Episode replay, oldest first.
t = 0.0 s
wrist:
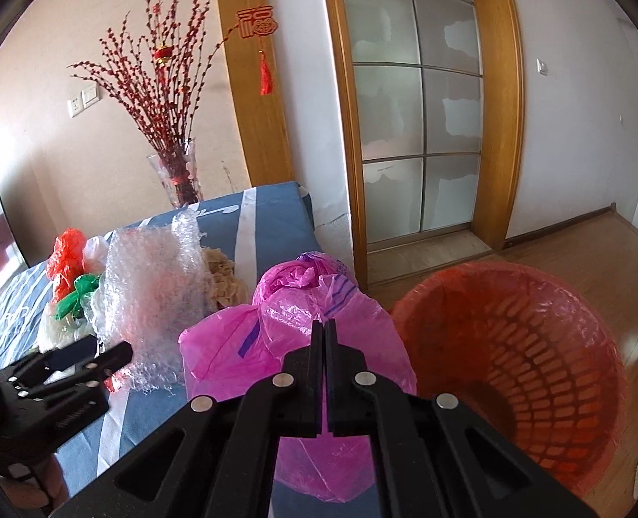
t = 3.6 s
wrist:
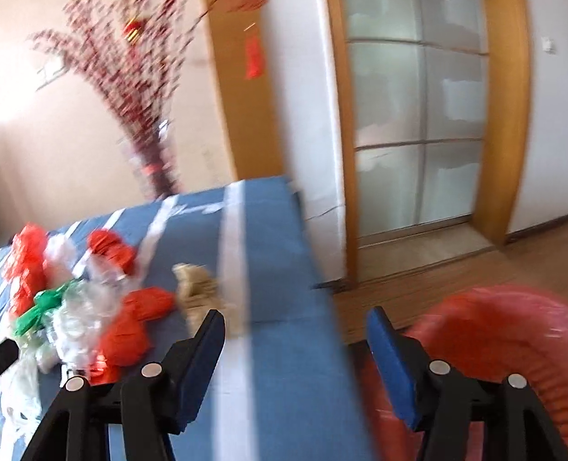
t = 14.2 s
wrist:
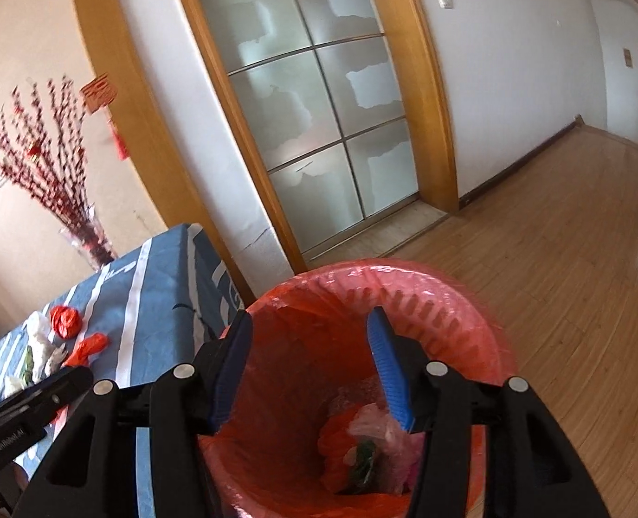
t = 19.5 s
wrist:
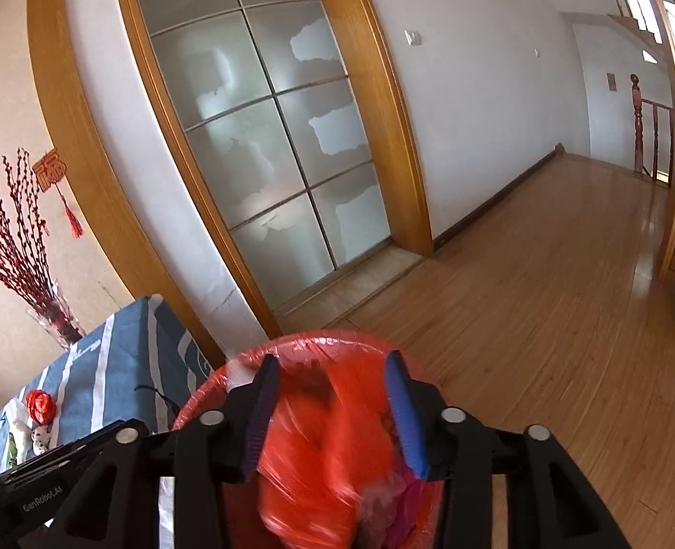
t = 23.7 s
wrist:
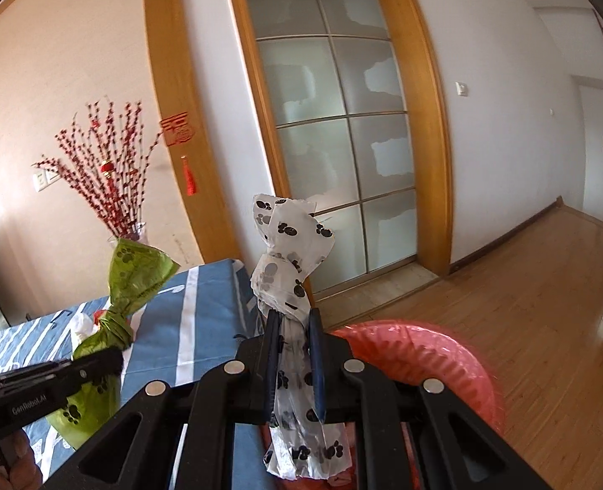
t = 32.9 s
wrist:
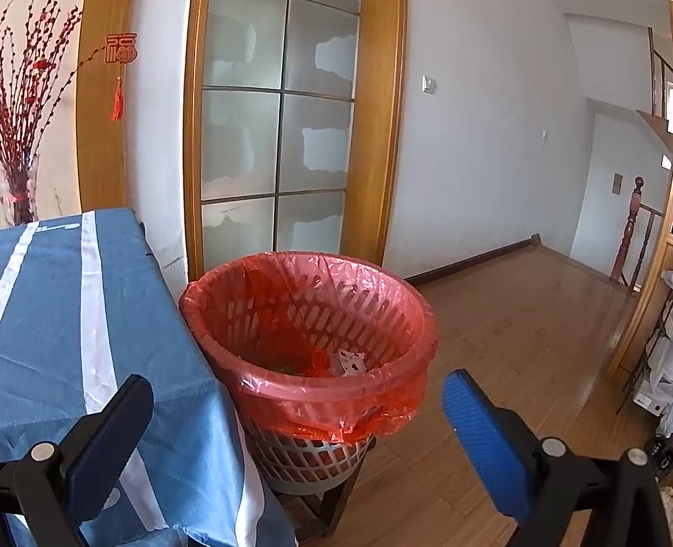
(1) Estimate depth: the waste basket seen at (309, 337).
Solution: 21.3 inches.
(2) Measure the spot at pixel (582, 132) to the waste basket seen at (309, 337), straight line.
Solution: 205.6 inches.
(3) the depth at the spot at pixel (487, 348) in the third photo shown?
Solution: 7.8 inches.
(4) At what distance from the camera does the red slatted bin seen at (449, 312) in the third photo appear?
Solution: 10.2 inches.
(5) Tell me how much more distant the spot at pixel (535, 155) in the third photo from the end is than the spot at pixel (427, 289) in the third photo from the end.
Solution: 27.8 inches.
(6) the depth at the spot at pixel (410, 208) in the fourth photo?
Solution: 60.8 inches.
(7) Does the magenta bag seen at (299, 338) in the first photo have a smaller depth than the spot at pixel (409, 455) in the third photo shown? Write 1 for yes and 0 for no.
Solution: 1
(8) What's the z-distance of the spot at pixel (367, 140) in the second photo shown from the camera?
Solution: 48.2 inches.
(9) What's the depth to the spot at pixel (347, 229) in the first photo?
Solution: 43.3 inches.
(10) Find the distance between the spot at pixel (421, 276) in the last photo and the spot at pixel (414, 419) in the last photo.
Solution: 46.4 inches.
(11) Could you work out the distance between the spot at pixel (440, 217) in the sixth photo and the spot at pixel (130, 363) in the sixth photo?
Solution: 82.2 inches.
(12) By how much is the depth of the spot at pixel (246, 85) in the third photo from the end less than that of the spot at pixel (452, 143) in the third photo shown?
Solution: 8.6 inches.
